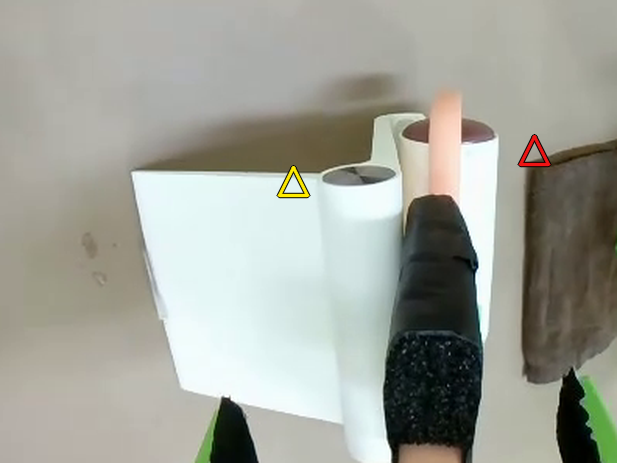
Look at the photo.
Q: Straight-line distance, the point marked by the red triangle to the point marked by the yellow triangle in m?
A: 0.200 metres.
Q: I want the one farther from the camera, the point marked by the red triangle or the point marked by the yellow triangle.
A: The point marked by the red triangle.
